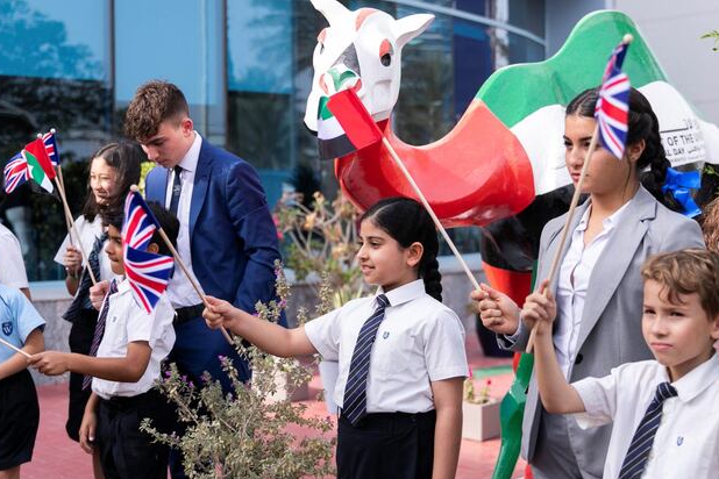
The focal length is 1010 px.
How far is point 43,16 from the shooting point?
9.76 metres

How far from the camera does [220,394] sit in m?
3.84

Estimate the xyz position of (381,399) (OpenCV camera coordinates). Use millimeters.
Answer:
(66, 485, 3087)

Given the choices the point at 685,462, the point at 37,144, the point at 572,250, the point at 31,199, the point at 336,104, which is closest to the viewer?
the point at 685,462

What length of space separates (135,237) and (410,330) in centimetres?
91

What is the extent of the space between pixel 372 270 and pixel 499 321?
1.89 feet

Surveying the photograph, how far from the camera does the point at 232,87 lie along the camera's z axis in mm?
10995

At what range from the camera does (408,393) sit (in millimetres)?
3079

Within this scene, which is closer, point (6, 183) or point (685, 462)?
point (685, 462)

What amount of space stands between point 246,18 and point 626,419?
30.5ft

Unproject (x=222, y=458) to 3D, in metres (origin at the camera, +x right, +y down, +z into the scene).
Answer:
(-0.51, 0.82, 3.83)

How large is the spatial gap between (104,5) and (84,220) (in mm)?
5334

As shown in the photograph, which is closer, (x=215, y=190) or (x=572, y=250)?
(x=572, y=250)

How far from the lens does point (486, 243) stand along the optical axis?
16.9ft

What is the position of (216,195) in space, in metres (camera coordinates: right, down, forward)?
(-0.58, -0.18, 4.16)

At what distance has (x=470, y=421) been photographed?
23.3 ft

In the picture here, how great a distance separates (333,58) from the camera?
4.11m

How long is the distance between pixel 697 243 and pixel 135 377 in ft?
6.94

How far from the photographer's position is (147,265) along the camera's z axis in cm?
321

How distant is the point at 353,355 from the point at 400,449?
319 mm

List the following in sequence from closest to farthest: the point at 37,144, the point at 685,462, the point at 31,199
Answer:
the point at 685,462 → the point at 37,144 → the point at 31,199

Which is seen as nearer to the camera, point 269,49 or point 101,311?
point 101,311

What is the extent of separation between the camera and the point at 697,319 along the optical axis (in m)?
2.34
